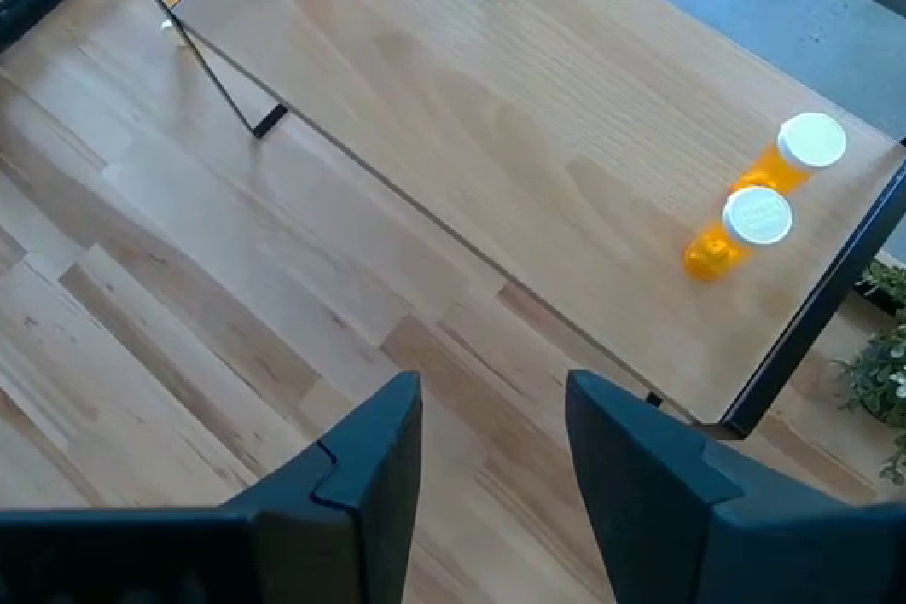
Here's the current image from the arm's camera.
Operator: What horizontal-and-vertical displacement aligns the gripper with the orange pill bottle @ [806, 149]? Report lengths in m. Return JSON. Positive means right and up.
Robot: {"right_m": 0.146, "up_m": 0.032}
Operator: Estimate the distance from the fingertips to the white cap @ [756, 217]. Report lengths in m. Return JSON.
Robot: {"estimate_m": 0.179}
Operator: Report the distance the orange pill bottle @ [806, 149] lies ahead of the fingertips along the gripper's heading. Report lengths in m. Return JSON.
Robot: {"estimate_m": 0.154}
